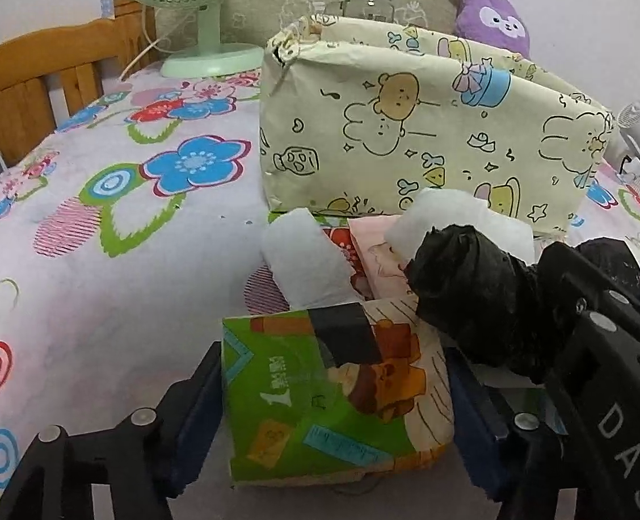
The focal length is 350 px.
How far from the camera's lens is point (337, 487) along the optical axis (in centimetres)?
10.0

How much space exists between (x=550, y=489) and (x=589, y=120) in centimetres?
17.9

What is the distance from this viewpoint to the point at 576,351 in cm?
5.2

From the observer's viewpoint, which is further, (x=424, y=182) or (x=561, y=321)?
(x=424, y=182)

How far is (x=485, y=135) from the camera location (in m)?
0.152

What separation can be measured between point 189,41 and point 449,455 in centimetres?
69.2

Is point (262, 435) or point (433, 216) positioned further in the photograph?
point (433, 216)

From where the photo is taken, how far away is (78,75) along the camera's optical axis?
512mm

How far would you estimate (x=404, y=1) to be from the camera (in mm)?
482

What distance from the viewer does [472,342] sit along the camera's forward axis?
0.334 feet

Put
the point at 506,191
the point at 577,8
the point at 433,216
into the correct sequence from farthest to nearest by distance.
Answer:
the point at 577,8, the point at 506,191, the point at 433,216

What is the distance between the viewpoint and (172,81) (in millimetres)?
405

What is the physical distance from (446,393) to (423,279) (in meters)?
0.037

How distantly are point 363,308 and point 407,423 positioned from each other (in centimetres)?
4.0

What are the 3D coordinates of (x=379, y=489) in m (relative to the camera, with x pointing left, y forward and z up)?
(-0.020, 0.100, -0.079)

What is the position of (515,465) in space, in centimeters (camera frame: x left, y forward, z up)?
(-4.3, 5.9, -4.6)

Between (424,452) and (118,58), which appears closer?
(424,452)

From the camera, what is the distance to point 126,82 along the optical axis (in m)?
0.417

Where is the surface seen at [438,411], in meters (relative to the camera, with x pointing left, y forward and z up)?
(-0.036, 0.096, -0.046)

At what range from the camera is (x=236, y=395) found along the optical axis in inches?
3.69

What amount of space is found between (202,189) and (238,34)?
486mm

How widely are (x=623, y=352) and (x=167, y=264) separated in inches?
7.21

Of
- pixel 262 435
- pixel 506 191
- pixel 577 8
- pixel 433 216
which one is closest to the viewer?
pixel 262 435
